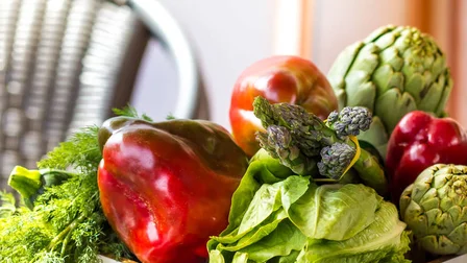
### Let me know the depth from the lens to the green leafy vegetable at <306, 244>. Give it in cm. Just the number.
101

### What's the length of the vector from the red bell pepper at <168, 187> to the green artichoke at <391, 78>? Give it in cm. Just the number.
31

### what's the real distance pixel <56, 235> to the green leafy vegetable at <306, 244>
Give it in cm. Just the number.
23

